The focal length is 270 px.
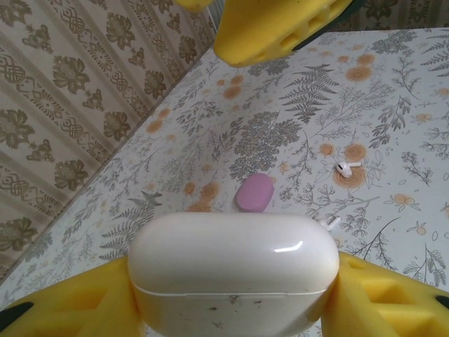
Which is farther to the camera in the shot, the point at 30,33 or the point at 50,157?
the point at 50,157

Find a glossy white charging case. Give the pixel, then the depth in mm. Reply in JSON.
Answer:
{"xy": [232, 269], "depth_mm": 66}

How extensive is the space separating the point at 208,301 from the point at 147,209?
40.5 centimetres

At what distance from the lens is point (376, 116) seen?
1.331 ft

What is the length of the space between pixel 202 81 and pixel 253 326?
61.5 cm

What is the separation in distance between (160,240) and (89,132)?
57.4 centimetres

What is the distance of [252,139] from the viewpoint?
0.466m

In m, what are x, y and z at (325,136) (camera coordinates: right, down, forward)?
(0.150, -0.048, 0.415)

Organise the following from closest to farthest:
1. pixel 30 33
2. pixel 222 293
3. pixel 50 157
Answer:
pixel 222 293 < pixel 30 33 < pixel 50 157

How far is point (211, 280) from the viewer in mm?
66

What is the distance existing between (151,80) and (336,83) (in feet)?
1.374

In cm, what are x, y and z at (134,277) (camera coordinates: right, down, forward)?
(-2.3, 2.7, 6.8)

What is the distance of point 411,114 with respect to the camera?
0.387 m

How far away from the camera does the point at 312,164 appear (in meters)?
0.394

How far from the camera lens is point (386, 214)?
0.316 meters

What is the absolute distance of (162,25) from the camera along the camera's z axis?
2.107ft

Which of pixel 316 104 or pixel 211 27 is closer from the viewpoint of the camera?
pixel 316 104

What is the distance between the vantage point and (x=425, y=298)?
63 millimetres
